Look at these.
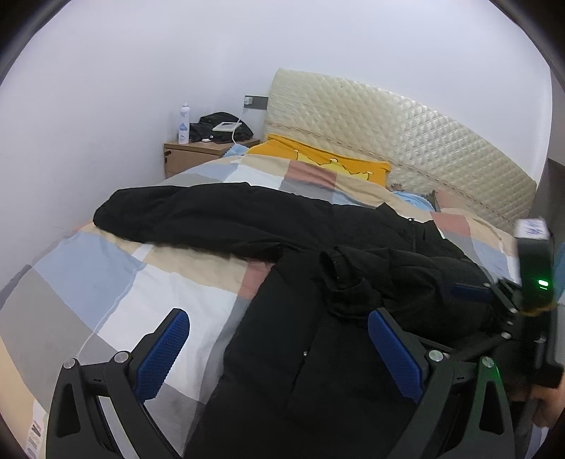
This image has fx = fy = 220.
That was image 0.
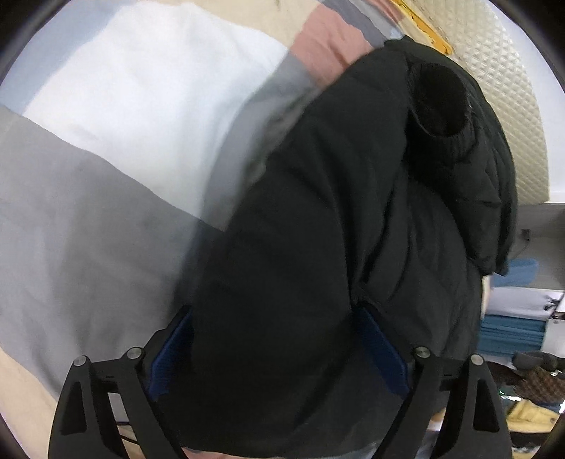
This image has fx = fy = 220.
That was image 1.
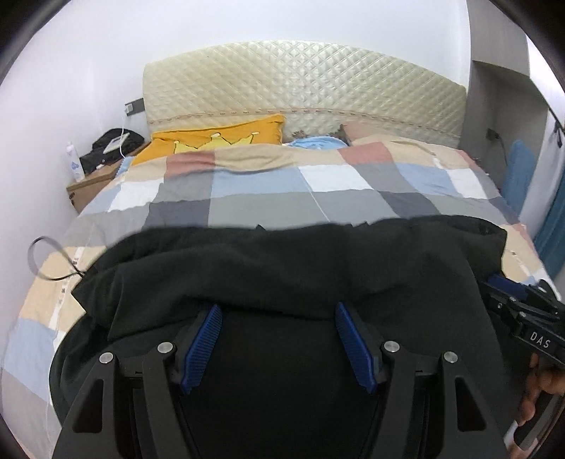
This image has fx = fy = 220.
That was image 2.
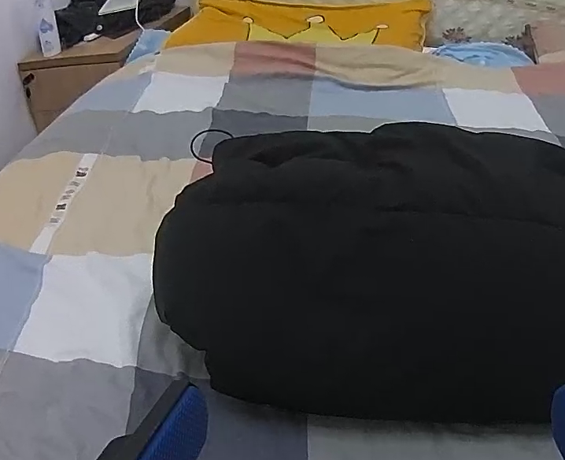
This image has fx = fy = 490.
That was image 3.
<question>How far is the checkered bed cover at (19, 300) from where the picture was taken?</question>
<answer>54.3 centimeters</answer>
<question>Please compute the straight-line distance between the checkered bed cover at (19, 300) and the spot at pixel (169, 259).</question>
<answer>28.5 centimeters</answer>
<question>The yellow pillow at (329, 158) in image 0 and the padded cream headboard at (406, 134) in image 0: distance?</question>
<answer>44.5 centimeters</answer>
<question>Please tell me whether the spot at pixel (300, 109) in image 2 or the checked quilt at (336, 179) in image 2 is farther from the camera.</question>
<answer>the spot at pixel (300, 109) in image 2</answer>
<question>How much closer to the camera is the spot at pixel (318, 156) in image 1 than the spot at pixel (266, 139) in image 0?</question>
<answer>98.1 centimeters</answer>
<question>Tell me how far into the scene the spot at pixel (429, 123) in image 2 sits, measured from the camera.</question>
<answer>80.6 centimeters</answer>
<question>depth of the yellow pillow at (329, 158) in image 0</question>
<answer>87.7 centimeters</answer>
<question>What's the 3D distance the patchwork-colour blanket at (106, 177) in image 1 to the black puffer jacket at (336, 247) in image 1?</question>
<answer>12.4 centimeters</answer>
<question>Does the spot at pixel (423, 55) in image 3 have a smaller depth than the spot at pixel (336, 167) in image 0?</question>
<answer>no</answer>
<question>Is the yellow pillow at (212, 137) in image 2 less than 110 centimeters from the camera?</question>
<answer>yes</answer>
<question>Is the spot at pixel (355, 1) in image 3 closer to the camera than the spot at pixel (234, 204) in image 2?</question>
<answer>no</answer>
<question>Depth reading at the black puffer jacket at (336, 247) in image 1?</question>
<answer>9.0 centimeters</answer>
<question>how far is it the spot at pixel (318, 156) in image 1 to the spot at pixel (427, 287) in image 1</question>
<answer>13.4 centimeters</answer>
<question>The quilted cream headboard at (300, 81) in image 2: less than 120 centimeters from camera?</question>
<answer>yes</answer>
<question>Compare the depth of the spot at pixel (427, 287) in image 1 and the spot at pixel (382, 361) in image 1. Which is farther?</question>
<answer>the spot at pixel (427, 287) in image 1</answer>
